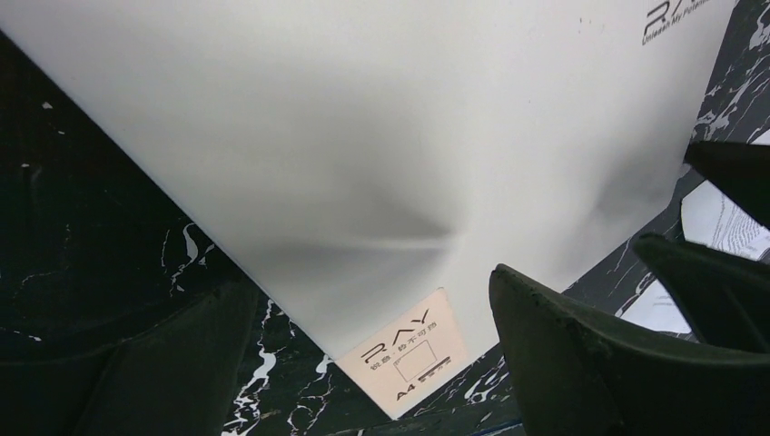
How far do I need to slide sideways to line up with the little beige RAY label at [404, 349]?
right 16 millimeters
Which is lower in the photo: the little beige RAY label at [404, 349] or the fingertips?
the little beige RAY label at [404, 349]
